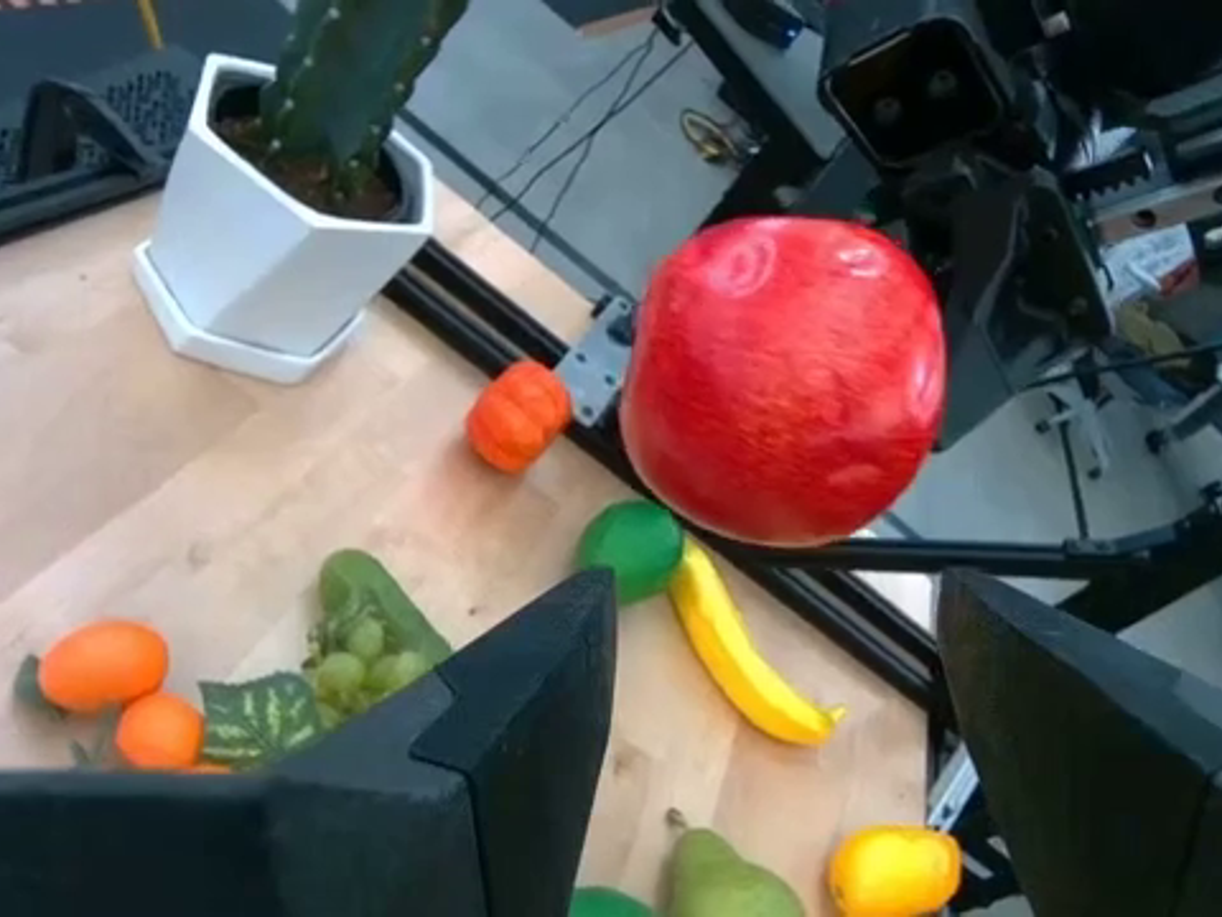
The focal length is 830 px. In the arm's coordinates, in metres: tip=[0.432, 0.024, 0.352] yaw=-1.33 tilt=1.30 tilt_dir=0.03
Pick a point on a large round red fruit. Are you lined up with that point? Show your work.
Large round red fruit: pixel (787, 380)
Going straight down, the gripper lands: below the image
Offset right in the image: about 0.011 m
Offset up in the image: about 0.066 m
Image right, in the arm's axes = (cos(yaw), sin(yaw)) = (cos(-1.33), sin(-1.33)) = (0.238, -0.971)
Image up, in the arm's axes = (-sin(yaw), cos(yaw)) = (0.971, 0.238)
Move = offset right * image right + offset up * image up = 0.011 * (0.238, -0.971) + 0.066 * (0.971, 0.238) = (0.067, 0.005) m
Goal = tip + move = (0.432, 0.024) + (0.067, 0.005) = (0.499, 0.029) m
Length of the move = sqrt(0.067^2 + 0.005^2) = 0.067 m
Lined up (within 0.02 m)? 0.067 >= 0.02, so no
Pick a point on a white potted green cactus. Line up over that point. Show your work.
White potted green cactus: pixel (288, 179)
Going straight down, the gripper lands: below the image
Offset right in the image: about -0.139 m
Offset up in the image: about 0.362 m
Image right, in the arm's axes = (cos(yaw), sin(yaw)) = (cos(-1.33), sin(-1.33)) = (0.238, -0.971)
Image up, in the arm's axes = (-sin(yaw), cos(yaw)) = (0.971, 0.238)
Move = offset right * image right + offset up * image up = -0.139 * (0.238, -0.971) + 0.362 * (0.971, 0.238) = (0.318, 0.221) m
Goal = tip + move = (0.432, 0.024) + (0.318, 0.221) = (0.750, 0.245) m
Length of the move = sqrt(0.318^2 + 0.221^2) = 0.387 m
Already lined up (within 0.02 m)? 0.387 >= 0.02, so no
